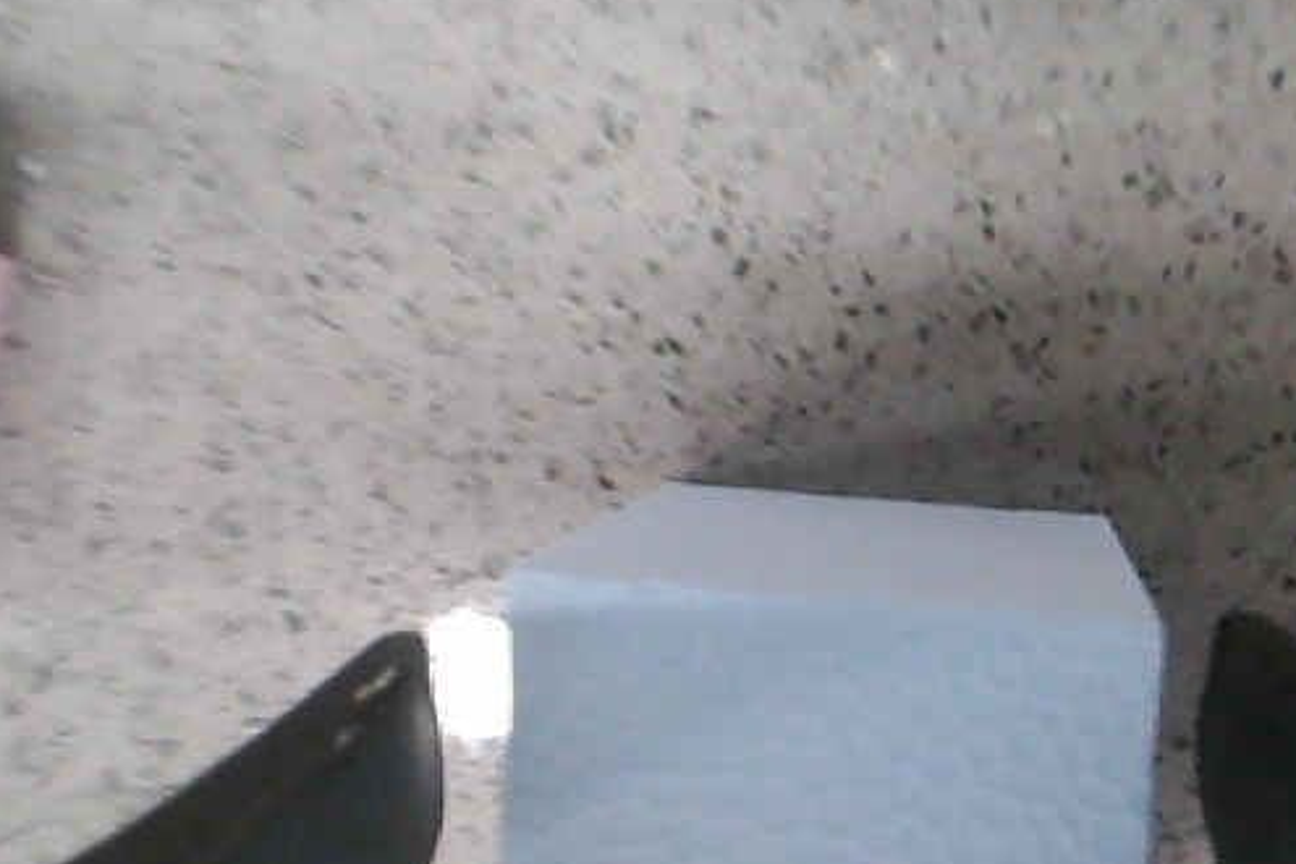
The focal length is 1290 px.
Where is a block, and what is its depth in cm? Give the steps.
Location: (831, 755)
Endpoints: (507, 755), (1149, 772)
Apparent size = √((1149 − 507)² + (772 − 755)²) = 642 px
Real size ≈ 5.8 cm
Depth = focal length × real size ÷ apparent size = 1290 × 5.8 ÷ 642 = 11.7 cm
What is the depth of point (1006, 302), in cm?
17.1
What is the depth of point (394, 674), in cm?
9.9
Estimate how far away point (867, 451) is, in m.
0.175
